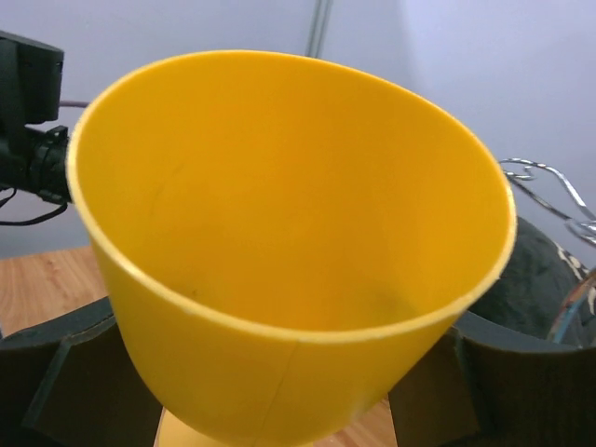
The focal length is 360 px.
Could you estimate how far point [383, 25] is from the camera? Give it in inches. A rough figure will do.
Its depth is about 32 in.
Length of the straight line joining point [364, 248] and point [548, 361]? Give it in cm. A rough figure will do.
Best guess: 8 cm.
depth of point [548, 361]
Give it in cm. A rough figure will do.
I'd estimate 3 cm.
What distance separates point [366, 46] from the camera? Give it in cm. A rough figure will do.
I'd say 86 cm.
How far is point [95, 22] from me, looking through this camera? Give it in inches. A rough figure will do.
Depth: 24 in.
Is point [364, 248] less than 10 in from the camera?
yep
